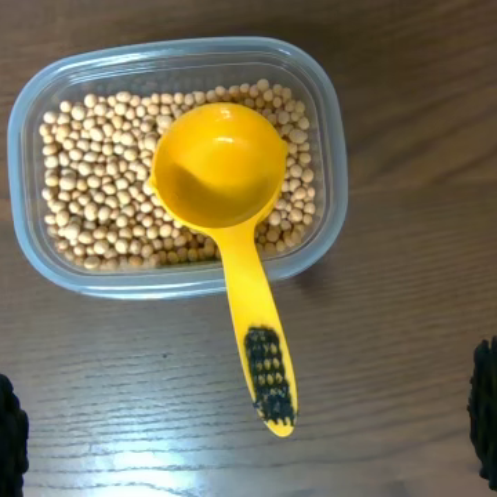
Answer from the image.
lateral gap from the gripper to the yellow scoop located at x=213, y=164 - left by 0.01 meters
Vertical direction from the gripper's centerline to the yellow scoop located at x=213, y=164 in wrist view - up
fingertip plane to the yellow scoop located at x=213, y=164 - 0.15 meters
